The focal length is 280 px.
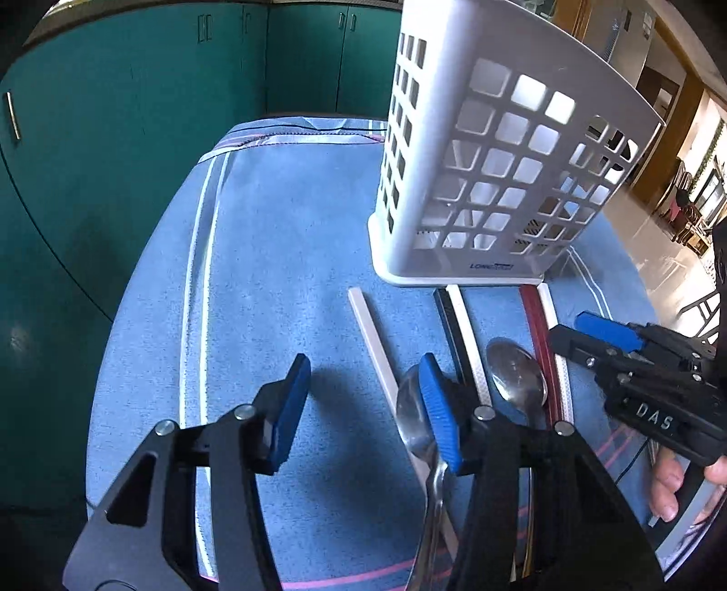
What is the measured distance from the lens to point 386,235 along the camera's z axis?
0.502 feet

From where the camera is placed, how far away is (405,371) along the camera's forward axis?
13.4 centimetres

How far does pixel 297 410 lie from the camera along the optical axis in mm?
94

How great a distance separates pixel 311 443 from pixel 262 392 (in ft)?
0.122

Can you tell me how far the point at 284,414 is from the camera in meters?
0.081

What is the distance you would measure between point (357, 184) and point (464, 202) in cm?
12.0

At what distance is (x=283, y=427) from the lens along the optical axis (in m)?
0.077

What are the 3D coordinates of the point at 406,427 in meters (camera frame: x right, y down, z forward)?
(0.019, 0.060, 0.112)

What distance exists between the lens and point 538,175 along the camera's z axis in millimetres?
101

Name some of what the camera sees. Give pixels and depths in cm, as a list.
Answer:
- pale cream handle (370, 337): 14.0 cm
- red-and-white handle (543, 328): 15.9 cm
- shiny steel spoon (518, 373): 13.5 cm
- black-and-white handle (459, 332): 15.0 cm

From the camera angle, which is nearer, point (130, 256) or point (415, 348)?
point (415, 348)

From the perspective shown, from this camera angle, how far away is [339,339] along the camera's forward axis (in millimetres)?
139

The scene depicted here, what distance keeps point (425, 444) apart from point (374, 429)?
2.4 centimetres

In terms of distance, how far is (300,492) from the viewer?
0.306 ft

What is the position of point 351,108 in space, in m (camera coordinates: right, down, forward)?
(-0.071, -1.087, 1.423)

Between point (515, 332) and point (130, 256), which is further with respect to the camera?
point (130, 256)

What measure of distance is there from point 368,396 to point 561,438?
8.7 cm

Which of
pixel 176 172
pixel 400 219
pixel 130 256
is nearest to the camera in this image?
pixel 400 219
